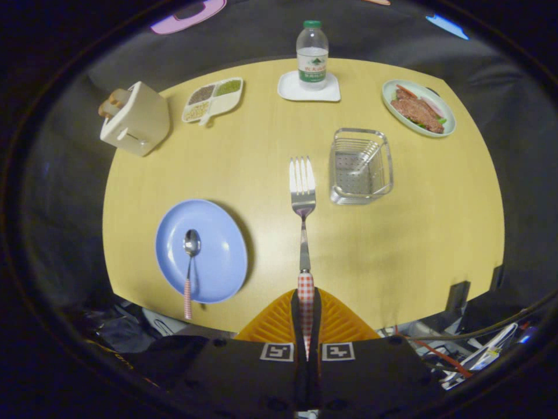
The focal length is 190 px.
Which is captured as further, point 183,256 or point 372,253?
point 183,256

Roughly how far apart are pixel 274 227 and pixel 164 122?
0.428 m

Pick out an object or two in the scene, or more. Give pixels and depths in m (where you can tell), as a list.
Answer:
- yellow table [427,233]: 0.274 m
- fork [303,192]
- spoon [189,262]: 0.339 m
- water bottle [312,55]
- wire cutlery holder [361,167]
- cream toaster [135,117]

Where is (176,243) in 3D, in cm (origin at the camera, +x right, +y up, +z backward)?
(-21.6, -7.7, -35.3)

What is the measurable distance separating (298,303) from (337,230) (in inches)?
8.49

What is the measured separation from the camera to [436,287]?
24.9cm

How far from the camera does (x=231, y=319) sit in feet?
1.020

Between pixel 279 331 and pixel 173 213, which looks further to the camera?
pixel 173 213

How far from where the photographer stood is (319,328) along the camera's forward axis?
0.080 meters

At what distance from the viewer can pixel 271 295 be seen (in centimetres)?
30.9

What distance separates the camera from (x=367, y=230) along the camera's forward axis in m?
0.299

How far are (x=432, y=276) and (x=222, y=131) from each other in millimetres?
562

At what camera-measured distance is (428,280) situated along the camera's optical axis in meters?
0.256

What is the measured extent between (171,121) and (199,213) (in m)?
0.355

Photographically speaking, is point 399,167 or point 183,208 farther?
point 183,208

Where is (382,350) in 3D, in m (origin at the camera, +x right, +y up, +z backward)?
(0.038, -0.065, -0.047)

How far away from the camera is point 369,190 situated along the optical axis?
306mm

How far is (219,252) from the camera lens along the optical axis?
33.6 centimetres
